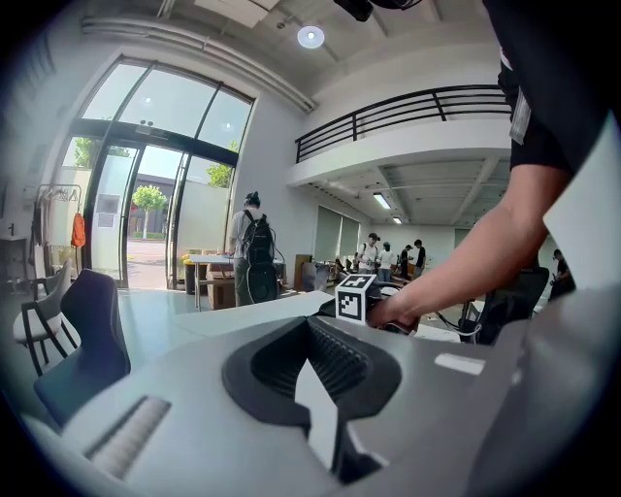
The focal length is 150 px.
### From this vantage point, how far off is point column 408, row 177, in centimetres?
259.6 centimetres

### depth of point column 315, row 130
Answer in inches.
116.3 inches

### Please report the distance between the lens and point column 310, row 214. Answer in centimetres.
413.7 centimetres

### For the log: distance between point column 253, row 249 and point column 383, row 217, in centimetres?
561.0 centimetres

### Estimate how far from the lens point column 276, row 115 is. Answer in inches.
115.1 inches

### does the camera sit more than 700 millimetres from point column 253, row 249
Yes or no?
Yes

